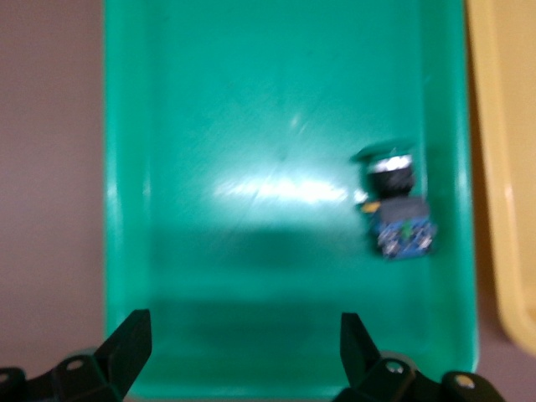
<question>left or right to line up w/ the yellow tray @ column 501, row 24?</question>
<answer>right</answer>
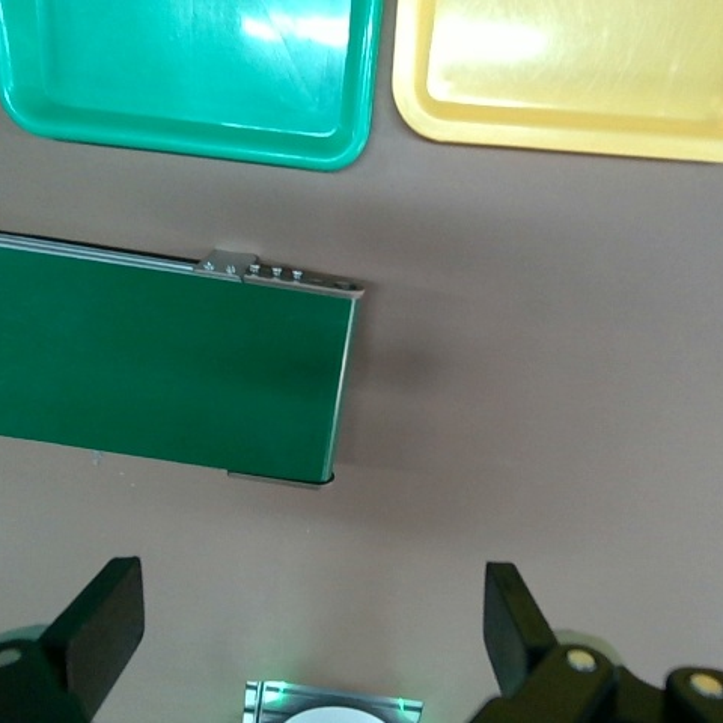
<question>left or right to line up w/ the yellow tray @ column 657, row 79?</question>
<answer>right</answer>
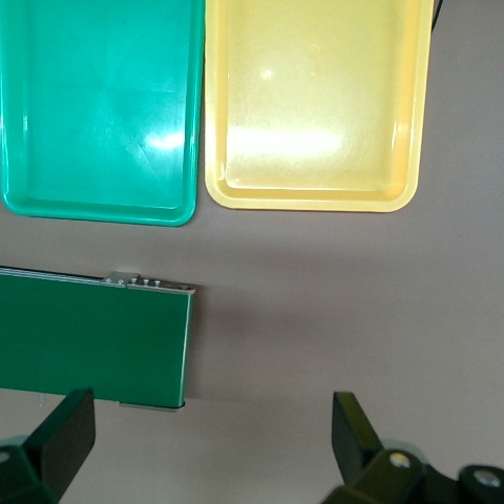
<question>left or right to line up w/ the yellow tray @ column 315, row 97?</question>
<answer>right</answer>
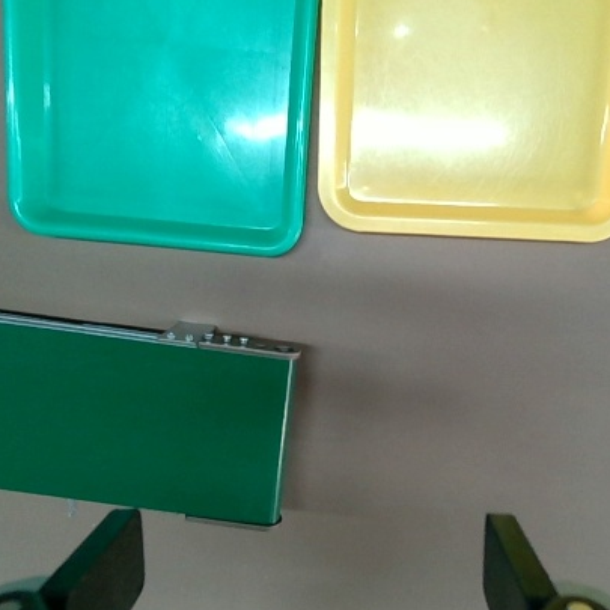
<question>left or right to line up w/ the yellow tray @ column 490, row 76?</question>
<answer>right</answer>
